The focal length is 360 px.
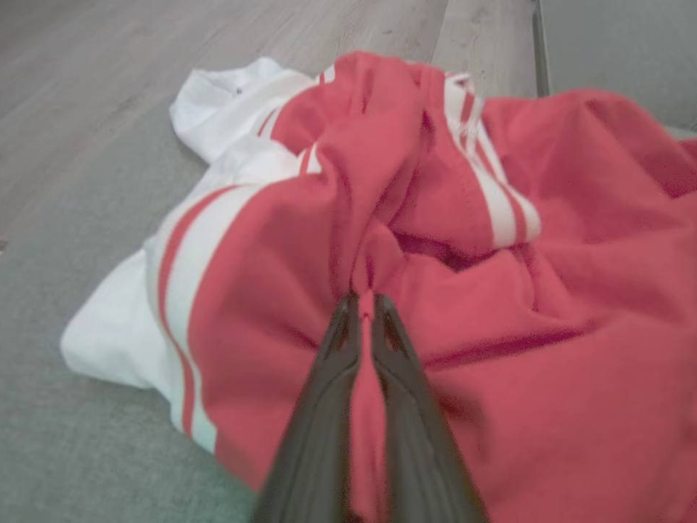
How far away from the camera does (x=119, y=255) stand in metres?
0.165

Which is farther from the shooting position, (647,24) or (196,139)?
(647,24)

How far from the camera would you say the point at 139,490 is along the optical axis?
0.356ft

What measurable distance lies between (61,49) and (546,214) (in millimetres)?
1336

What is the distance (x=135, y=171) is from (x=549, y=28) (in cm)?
89.1

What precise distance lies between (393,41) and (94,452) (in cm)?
120.2

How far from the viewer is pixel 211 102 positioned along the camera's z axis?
0.224m

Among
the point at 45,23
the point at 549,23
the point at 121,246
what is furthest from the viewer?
the point at 45,23

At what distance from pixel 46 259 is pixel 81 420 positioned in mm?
87

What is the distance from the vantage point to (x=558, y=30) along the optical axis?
68.6 cm

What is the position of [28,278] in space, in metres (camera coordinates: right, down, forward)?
(-0.145, 0.008, 0.162)

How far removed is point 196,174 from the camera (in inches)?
7.76

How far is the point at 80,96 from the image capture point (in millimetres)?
842

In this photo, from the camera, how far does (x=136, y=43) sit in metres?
1.011

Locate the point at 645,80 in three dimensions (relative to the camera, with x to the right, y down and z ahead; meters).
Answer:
(0.345, -0.212, 0.393)

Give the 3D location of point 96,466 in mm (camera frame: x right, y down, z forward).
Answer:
(-83, 67, 113)

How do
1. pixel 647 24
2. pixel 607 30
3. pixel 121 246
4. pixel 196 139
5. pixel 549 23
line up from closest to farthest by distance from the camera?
pixel 121 246
pixel 196 139
pixel 647 24
pixel 607 30
pixel 549 23

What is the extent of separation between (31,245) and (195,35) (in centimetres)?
111.2

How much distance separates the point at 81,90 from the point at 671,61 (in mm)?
1119

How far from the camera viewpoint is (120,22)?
1082 millimetres

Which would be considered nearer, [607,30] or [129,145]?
[129,145]

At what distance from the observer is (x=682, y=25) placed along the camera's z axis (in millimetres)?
407

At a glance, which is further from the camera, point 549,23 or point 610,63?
point 549,23
